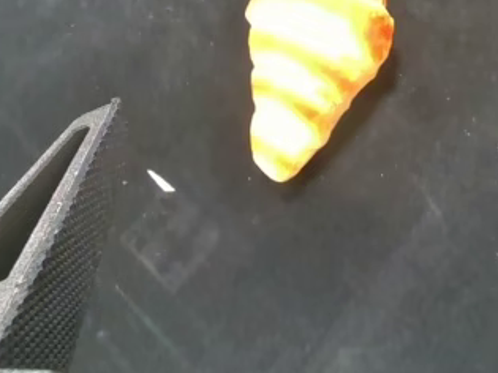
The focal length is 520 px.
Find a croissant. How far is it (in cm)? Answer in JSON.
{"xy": [316, 57], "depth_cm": 26.9}
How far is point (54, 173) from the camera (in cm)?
11.1
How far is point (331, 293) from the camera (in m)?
0.275
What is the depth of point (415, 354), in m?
0.257
